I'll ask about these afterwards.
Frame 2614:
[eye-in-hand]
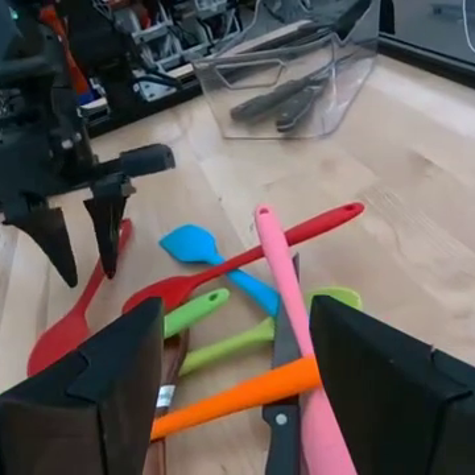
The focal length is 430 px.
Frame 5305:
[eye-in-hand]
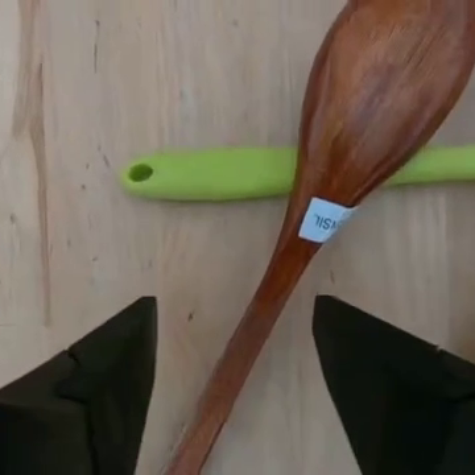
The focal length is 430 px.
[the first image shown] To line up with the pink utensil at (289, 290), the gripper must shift right.
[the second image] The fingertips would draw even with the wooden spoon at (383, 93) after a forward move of 2.3 centimetres.
